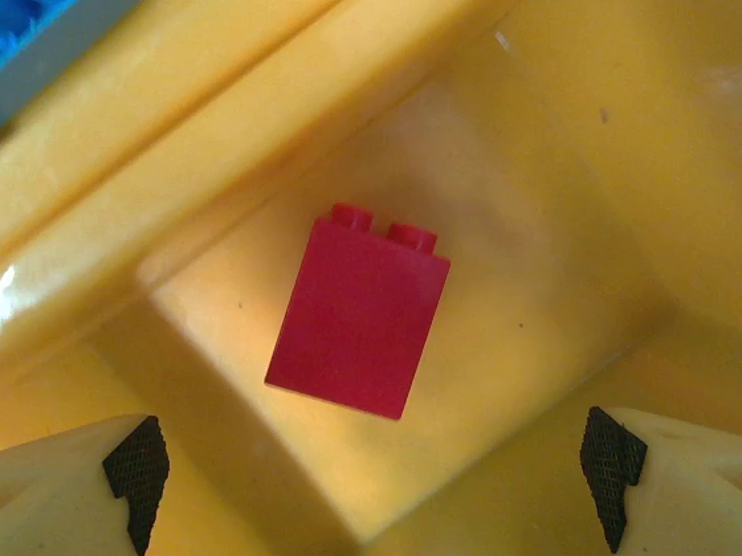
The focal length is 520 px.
Input: find the forward offset of the small red lego seen at 369,289 from the fingertips along the tool axis
Give it in millimeters.
Output: 29 millimetres
Input: For this frame, decide whether the end effector is aligned with the small red lego seen at 369,289 to within 30 millimetres.
Output: yes
